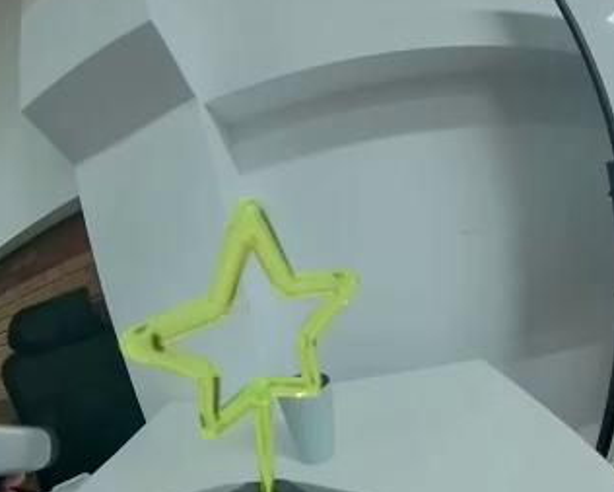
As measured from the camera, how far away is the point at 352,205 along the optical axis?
0.81 meters

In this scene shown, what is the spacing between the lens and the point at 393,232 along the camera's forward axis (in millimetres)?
794

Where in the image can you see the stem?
(267, 461)

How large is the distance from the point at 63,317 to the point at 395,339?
3.349 feet

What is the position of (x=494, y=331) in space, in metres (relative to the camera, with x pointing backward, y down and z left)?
(-0.757, 0.210, -0.543)

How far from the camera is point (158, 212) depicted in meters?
0.67

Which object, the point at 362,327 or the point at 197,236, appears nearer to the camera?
the point at 197,236

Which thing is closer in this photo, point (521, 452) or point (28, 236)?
point (521, 452)

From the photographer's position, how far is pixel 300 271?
81.2 centimetres

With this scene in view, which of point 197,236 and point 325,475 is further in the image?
point 197,236

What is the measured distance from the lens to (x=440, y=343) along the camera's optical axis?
769 mm

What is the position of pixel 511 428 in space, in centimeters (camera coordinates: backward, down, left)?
(-33.1, 23.8, -31.2)

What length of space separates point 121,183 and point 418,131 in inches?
30.33

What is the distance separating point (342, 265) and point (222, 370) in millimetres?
418

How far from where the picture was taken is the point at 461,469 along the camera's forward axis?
10.83 inches

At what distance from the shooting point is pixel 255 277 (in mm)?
733

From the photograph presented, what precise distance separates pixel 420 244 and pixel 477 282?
0.19m

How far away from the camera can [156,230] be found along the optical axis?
66.5 cm
